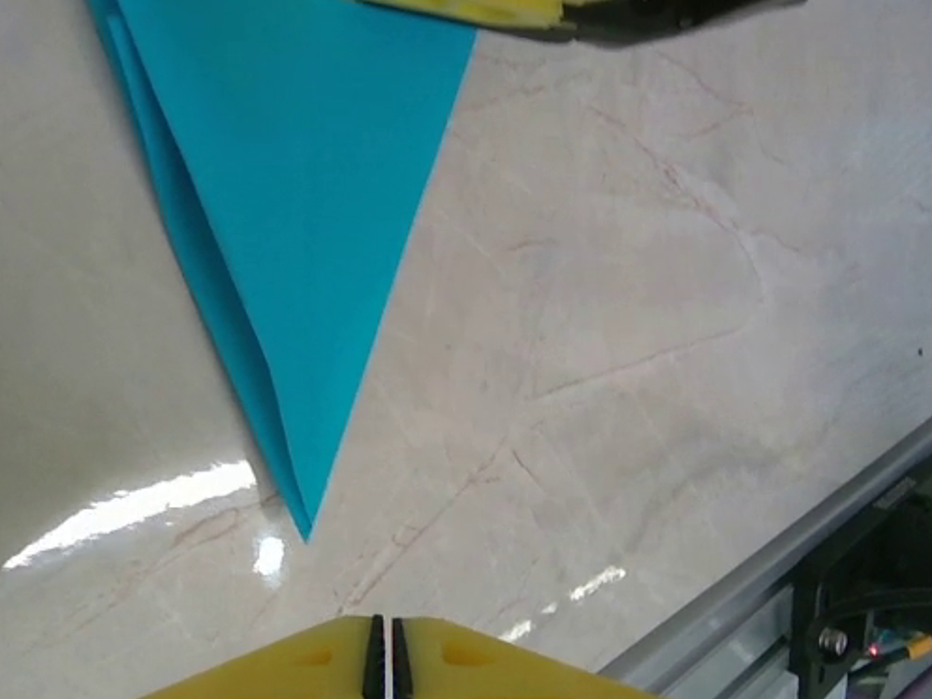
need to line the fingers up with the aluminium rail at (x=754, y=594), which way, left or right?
right
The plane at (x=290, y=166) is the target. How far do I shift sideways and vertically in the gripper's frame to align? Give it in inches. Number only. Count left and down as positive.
[0.7, -1.9]
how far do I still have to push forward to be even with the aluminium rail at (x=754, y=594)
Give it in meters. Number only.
0.154
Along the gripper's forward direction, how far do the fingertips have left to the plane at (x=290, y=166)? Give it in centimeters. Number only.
6.5
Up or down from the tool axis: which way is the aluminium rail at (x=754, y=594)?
down
